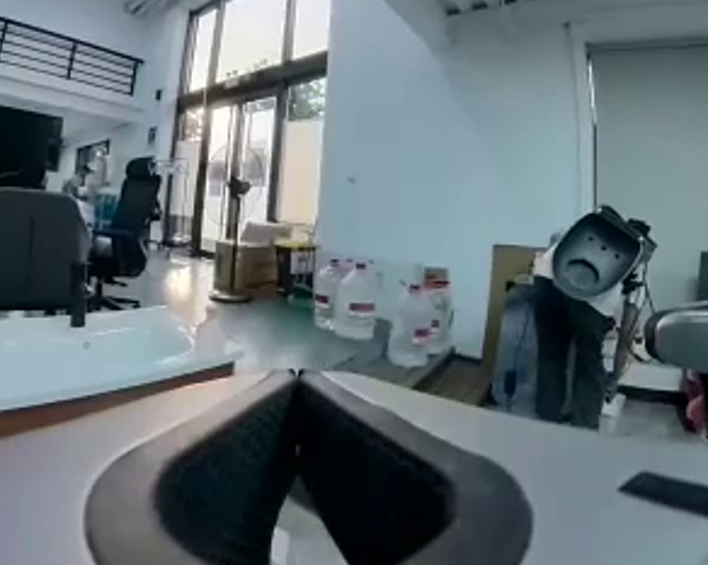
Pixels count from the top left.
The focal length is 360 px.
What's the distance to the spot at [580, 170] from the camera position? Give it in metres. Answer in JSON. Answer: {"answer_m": 2.417}
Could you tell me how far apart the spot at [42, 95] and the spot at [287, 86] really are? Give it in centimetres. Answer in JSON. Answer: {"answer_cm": 412.7}
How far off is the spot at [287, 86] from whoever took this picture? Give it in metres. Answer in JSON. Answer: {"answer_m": 4.016}
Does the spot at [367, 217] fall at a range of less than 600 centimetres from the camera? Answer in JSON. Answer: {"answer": true}
